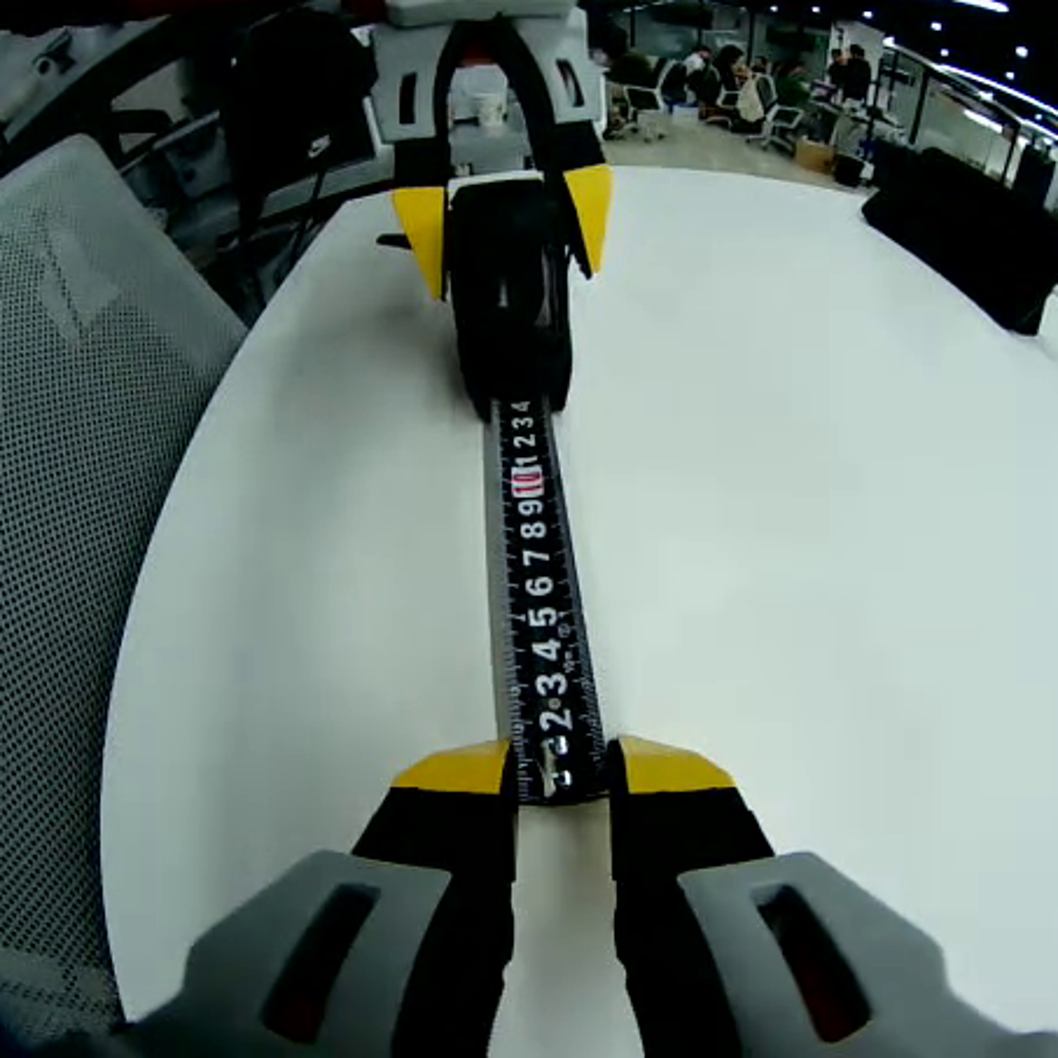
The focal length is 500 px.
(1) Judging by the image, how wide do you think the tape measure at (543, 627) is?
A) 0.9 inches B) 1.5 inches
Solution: A) 0.9 inches
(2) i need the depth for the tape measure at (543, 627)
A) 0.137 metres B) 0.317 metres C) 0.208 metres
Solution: A) 0.137 metres
